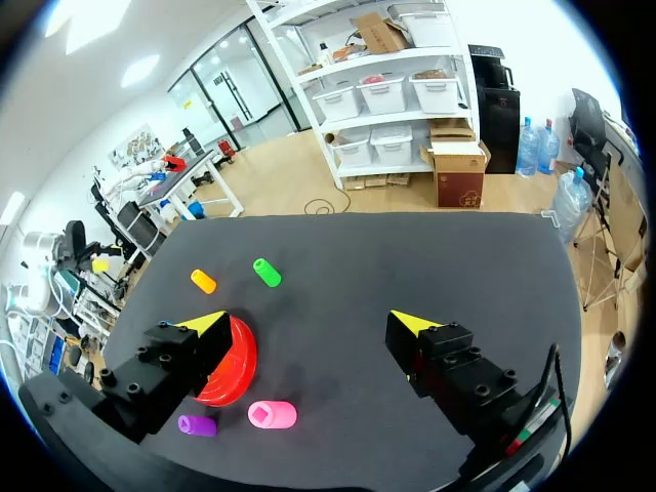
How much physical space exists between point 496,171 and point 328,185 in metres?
1.528

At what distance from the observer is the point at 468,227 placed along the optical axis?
29.8 centimetres

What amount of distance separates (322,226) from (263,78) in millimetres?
4214

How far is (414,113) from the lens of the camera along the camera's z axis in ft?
3.833

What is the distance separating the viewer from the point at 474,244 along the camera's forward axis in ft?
0.903

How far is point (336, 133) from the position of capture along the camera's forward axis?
1.702 meters

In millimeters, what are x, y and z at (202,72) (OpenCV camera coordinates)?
(-2340, -3454, 3005)

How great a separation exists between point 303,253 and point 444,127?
146.2 centimetres

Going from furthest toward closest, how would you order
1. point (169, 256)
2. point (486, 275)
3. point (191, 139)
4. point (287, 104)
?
point (191, 139) > point (287, 104) > point (169, 256) > point (486, 275)

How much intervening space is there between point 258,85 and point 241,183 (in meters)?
2.273

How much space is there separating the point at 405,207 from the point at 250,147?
11.951ft

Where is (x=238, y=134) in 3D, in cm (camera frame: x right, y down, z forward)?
(-165.5, -223.7, 404.4)

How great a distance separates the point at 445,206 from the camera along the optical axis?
4.233 feet

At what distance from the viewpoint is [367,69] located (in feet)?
4.425

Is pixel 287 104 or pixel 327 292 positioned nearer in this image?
pixel 327 292

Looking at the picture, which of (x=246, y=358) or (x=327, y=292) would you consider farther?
(x=327, y=292)

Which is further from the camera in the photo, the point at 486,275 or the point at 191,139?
the point at 191,139

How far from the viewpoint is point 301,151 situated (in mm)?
2759

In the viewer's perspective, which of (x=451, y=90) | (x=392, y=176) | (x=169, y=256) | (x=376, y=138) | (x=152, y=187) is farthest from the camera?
(x=152, y=187)

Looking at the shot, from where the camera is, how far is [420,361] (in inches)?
2.70

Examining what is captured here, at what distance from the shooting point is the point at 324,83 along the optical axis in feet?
5.151

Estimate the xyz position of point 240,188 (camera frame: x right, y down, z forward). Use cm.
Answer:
(-99.5, -67.7, 269.1)

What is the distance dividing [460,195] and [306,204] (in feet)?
4.039
